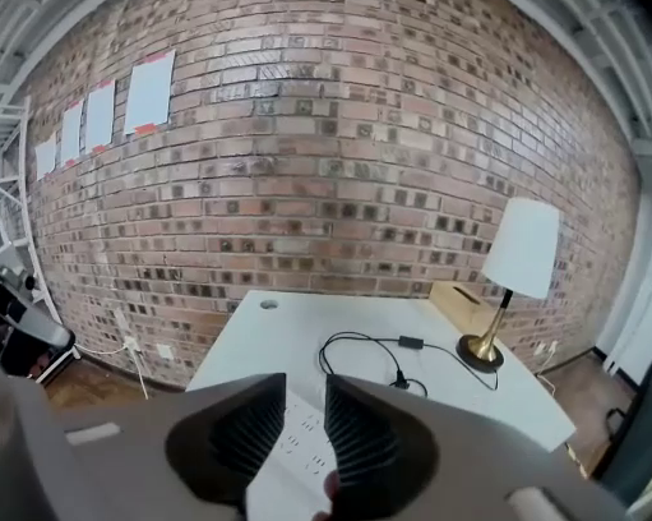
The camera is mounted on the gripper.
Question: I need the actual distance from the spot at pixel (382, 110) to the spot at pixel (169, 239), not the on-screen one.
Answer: Straight line: 82.3 centimetres.

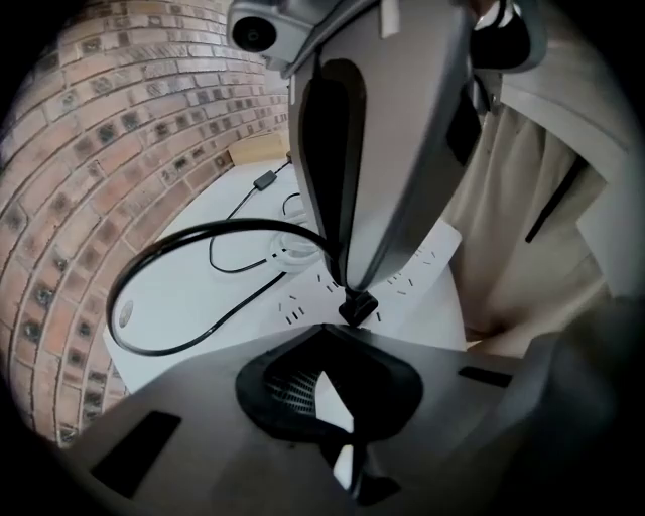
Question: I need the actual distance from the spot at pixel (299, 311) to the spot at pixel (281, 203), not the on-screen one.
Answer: Straight line: 22.0 centimetres.

